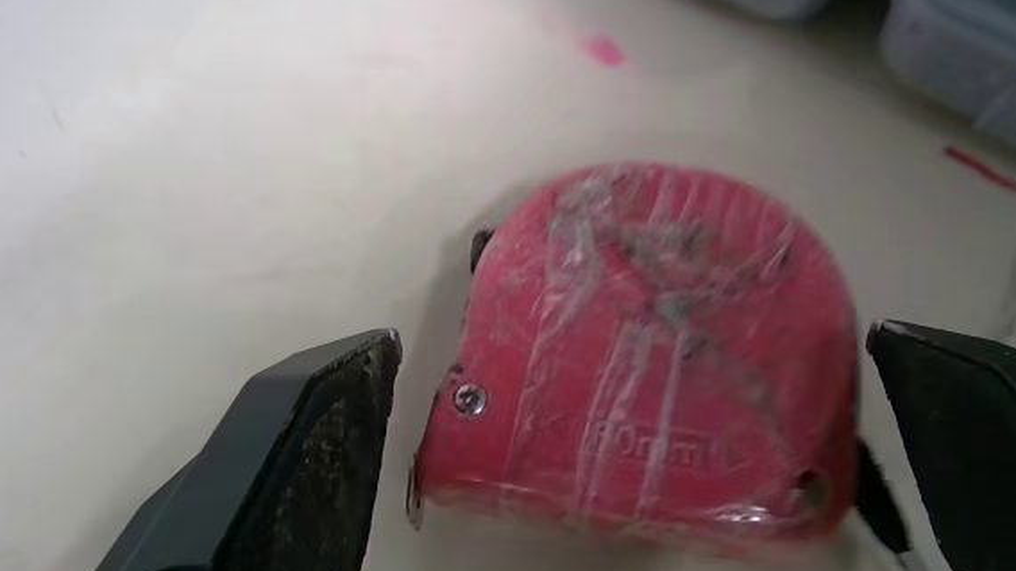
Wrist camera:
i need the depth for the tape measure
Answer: 9.2 cm
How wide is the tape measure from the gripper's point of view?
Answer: 5.3 cm
